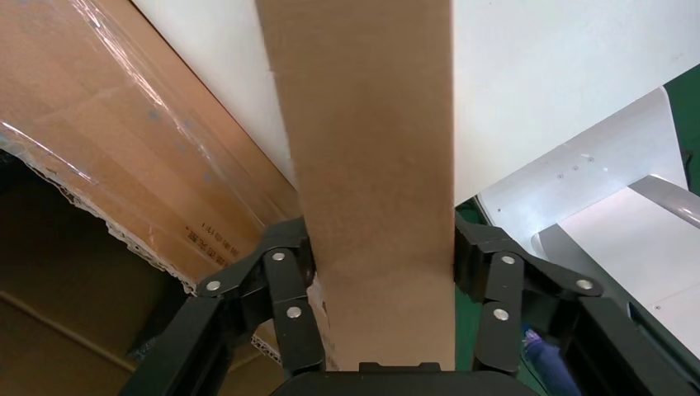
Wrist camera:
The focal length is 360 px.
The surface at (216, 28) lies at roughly 31cm from the camera.
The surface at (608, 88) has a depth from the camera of 38cm.
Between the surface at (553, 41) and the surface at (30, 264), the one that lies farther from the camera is the surface at (30, 264).
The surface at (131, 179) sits 21cm from the camera.
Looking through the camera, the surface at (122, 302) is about 48cm away.
